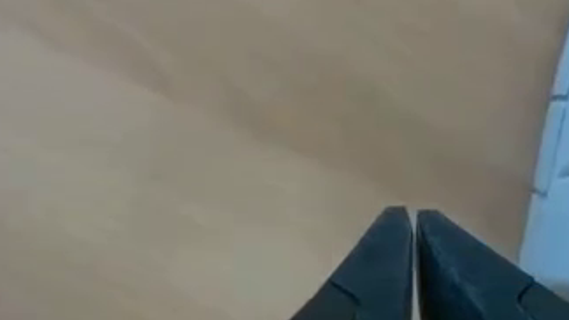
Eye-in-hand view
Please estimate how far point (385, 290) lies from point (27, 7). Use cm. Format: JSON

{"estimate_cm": 13.7}

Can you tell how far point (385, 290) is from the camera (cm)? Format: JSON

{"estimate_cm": 7.1}

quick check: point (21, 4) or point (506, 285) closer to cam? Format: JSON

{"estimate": "point (506, 285)"}

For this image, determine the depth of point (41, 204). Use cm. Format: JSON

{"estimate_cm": 16.9}

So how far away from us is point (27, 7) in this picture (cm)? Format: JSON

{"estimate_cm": 16.5}

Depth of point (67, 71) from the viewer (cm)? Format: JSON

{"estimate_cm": 16.6}

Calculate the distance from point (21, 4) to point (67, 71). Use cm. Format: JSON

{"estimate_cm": 2.1}

